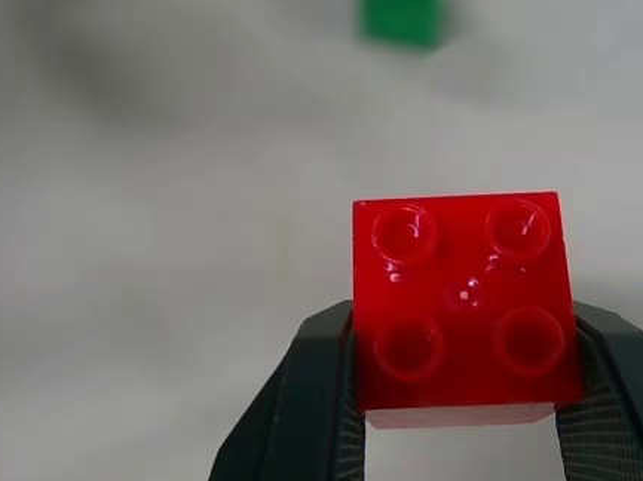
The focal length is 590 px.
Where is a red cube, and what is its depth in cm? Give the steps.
Location: (464, 321)
Opposite edges: (353, 315), (571, 305)
Size in the image = sqrt((571 - 353)**2 + (315 - 305)**2) = 218 px
Actual size ~ 3.1 cm
Distance = focal length * actual size / size in the image = 590 * 3.1 / 218 = 8.4 cm
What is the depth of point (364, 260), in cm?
8.6
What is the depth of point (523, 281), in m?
0.08
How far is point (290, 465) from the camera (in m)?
0.06
